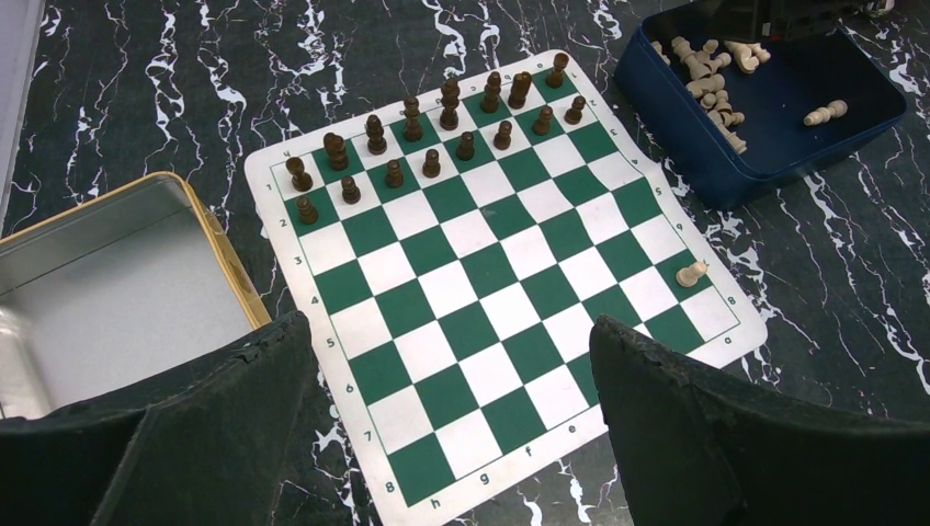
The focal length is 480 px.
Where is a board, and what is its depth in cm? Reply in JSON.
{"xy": [456, 276], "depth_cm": 38.2}
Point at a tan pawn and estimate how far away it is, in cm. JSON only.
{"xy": [692, 273], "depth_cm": 38.0}
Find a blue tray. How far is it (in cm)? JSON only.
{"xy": [818, 70], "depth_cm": 46.3}
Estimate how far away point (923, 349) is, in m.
0.386
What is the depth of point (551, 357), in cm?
36.3
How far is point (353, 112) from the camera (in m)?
0.437
